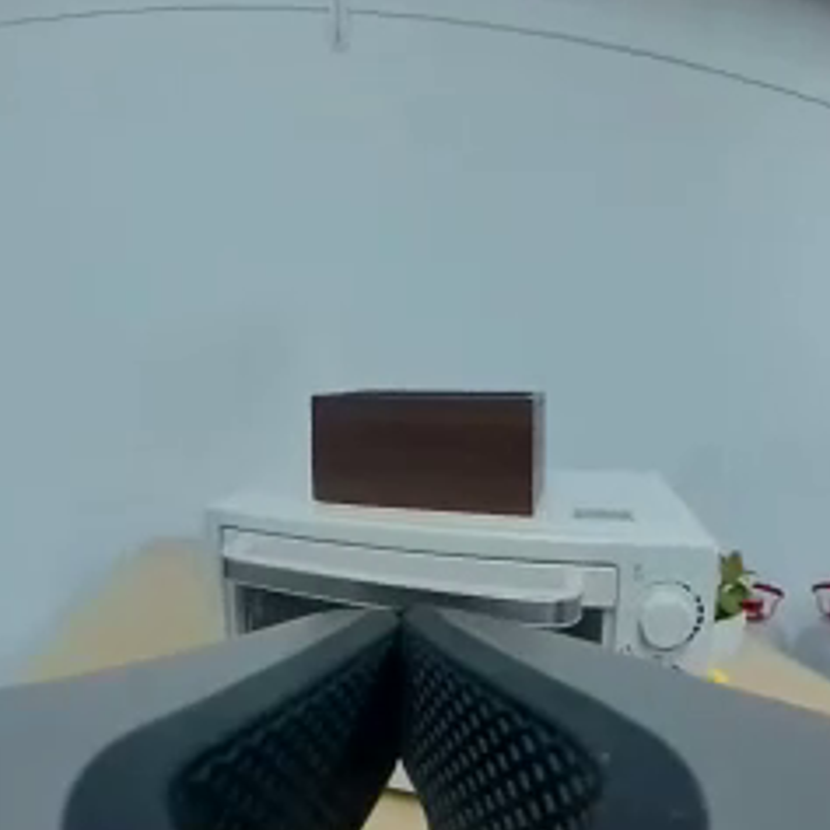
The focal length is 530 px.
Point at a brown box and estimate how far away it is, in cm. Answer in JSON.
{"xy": [425, 453], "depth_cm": 43.8}
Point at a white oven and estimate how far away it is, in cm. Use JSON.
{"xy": [611, 565], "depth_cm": 34.9}
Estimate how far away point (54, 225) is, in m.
1.186
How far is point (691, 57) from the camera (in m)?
1.486
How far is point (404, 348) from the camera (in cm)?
130.1
